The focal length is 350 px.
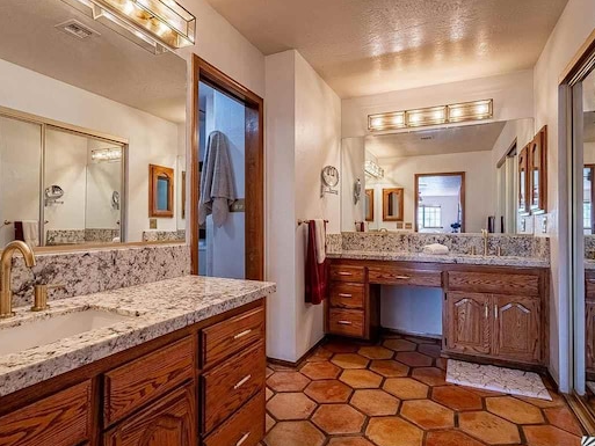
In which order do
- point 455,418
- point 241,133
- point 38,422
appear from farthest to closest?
point 241,133, point 455,418, point 38,422

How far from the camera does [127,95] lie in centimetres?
162

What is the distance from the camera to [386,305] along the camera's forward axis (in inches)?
133

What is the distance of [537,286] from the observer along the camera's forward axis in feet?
8.04

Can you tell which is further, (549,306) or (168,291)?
(549,306)

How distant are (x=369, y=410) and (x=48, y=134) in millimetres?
2081

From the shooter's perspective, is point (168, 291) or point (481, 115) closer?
point (168, 291)

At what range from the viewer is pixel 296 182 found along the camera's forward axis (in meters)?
2.56

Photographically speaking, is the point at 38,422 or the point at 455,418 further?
the point at 455,418

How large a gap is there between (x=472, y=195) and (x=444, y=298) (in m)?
0.98

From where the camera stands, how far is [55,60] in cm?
133

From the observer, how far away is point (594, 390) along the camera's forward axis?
186 cm

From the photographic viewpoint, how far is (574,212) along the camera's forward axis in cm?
208

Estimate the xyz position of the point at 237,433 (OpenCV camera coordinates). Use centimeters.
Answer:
(-24, 84, 141)

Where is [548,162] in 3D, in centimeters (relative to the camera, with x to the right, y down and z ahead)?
(169, -41, 235)

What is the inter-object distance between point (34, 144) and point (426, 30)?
230 centimetres

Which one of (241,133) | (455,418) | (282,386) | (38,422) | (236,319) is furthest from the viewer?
(241,133)

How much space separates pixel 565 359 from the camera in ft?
7.10

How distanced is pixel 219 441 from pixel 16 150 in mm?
1277

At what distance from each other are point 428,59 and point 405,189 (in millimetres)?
1120

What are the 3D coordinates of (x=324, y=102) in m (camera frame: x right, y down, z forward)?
(0.24, -1.07, 3.08)

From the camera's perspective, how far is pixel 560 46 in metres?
2.11

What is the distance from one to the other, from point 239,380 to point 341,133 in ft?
8.78
